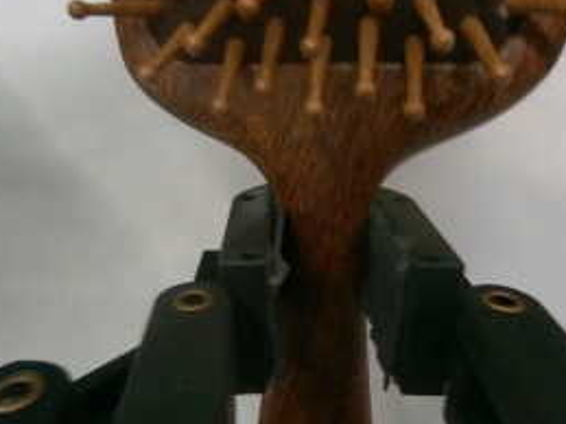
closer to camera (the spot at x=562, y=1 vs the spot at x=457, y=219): spot at x=562, y=1
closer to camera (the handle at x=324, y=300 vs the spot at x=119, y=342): handle at x=324, y=300
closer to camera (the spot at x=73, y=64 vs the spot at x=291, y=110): spot at x=291, y=110
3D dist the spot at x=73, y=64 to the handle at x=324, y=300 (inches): 12
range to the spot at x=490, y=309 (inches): 3
